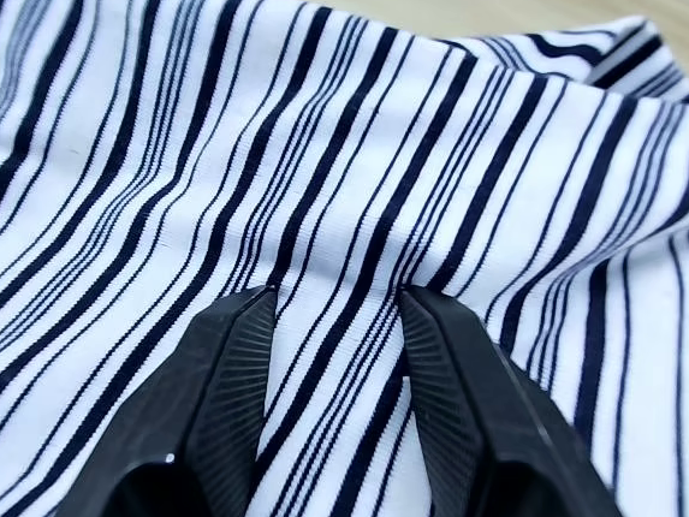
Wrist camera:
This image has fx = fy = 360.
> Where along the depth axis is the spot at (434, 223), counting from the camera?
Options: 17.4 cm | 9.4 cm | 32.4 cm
9.4 cm
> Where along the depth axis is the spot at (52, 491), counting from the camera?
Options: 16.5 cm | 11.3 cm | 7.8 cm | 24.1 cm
7.8 cm
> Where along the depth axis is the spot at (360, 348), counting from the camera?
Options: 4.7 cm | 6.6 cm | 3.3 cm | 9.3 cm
9.3 cm
